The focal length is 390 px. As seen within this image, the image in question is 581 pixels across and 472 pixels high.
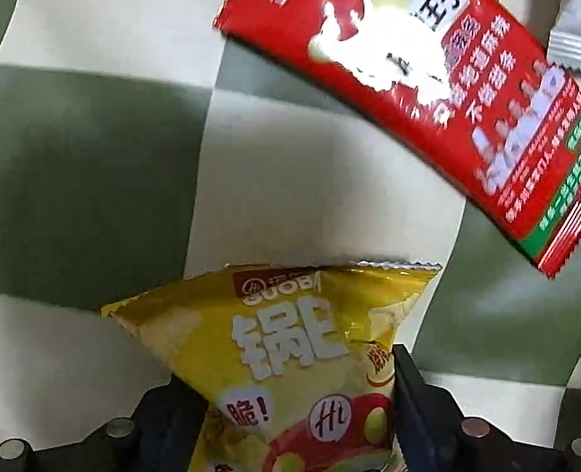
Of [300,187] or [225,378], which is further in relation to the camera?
[300,187]

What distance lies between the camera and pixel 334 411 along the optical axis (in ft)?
0.28

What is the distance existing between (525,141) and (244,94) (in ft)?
0.28

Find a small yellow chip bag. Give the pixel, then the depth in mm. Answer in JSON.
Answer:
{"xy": [287, 377], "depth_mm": 86}

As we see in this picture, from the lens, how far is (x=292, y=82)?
0.10 m

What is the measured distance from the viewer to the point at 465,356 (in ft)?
0.38

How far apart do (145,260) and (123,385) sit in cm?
4.3

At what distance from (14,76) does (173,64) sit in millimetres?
62

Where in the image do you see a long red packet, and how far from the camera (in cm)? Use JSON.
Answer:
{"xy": [418, 75], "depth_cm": 9.5}

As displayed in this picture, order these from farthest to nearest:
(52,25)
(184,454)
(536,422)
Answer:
1. (536,422)
2. (52,25)
3. (184,454)

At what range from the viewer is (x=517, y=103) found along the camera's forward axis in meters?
0.10

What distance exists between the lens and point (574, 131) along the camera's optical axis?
0.10 meters

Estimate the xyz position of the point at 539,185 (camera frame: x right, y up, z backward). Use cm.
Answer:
(7.6, 1.6, -10.1)

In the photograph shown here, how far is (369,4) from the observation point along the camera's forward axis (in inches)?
3.61

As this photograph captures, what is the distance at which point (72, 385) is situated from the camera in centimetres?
11.1

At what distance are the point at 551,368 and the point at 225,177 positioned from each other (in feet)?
0.45

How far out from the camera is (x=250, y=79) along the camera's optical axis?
4.13 inches

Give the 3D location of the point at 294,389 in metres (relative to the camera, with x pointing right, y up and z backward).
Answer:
(0.001, -0.036, -0.085)

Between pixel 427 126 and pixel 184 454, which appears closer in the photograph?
pixel 184 454

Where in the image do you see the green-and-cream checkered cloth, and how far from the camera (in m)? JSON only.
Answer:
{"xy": [7, 138], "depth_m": 0.102}
